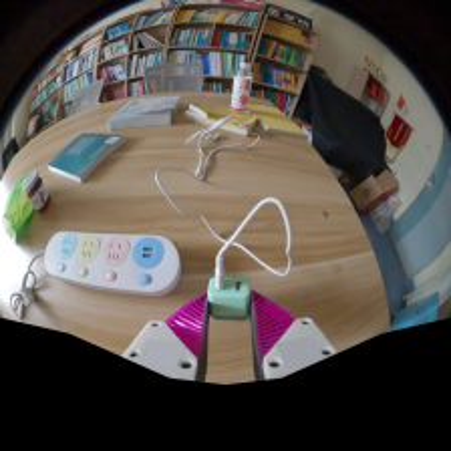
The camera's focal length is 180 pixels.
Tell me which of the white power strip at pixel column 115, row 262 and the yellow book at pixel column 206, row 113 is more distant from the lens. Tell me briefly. Looks like the yellow book.
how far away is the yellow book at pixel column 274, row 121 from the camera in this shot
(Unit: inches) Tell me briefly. The yellow book at pixel column 274, row 121 sits about 21.1 inches away.
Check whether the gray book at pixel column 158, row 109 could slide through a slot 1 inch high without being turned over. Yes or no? No.
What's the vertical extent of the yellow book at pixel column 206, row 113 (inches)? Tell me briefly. I'd say 1.8 inches.
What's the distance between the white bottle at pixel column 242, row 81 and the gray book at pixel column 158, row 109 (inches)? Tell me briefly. It's about 11.3 inches.
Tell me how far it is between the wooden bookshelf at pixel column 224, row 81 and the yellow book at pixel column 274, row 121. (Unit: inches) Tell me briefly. About 55.4 inches.
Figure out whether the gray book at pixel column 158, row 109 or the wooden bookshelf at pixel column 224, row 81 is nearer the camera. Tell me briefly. The gray book is closer.
